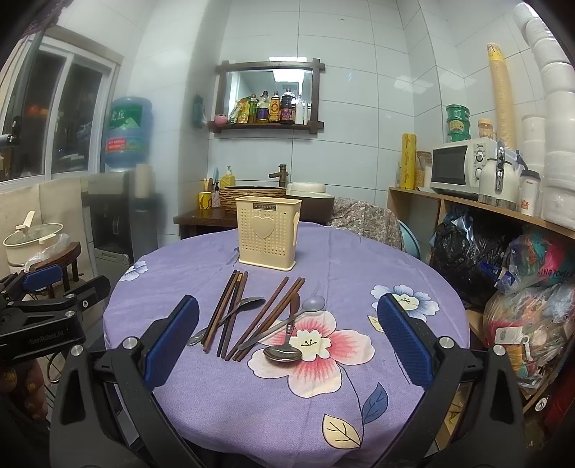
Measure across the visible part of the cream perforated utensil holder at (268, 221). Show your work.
Physical span ≈ 13.4 cm
Opposite edges: (238, 231), (296, 235)
Span in pixels = √((296 − 238)² + (235 − 231)²) = 58 px
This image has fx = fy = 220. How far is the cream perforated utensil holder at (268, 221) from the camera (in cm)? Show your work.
Distance = focal length × physical span ÷ span in pixels = 220 × 13.4 ÷ 58 = 50.8 cm
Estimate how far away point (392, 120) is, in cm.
129.1
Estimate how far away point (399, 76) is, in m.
1.19
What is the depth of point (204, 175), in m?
1.40
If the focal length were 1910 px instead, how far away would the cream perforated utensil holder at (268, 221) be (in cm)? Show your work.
Distance = focal length × physical span ÷ span in pixels = 1910 × 13.4 ÷ 58 = 441.3 cm
